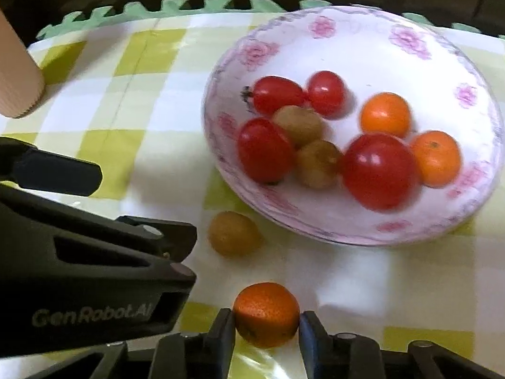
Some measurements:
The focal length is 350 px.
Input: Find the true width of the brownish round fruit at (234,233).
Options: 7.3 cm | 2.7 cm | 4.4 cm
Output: 2.7 cm
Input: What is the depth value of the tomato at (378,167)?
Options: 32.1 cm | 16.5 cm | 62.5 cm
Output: 16.5 cm
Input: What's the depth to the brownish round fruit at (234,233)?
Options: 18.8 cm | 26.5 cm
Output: 18.8 cm
